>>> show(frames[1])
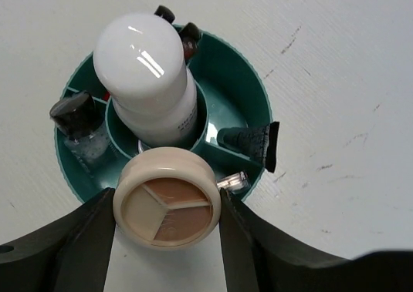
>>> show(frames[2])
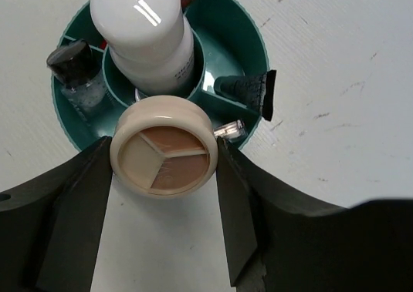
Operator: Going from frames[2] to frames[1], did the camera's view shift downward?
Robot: no
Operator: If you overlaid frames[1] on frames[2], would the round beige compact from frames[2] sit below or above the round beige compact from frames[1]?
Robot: above
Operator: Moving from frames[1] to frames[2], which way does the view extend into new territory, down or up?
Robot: down
